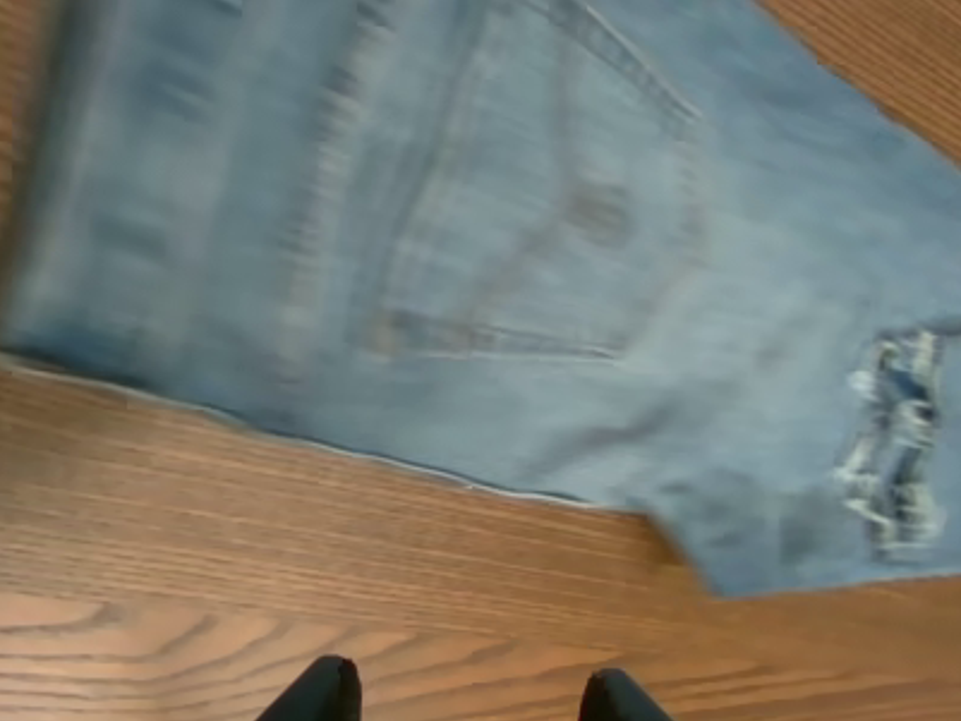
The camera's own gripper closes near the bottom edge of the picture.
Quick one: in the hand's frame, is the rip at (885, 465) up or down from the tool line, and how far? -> 5.9 in down
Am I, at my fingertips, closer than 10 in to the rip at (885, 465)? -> no
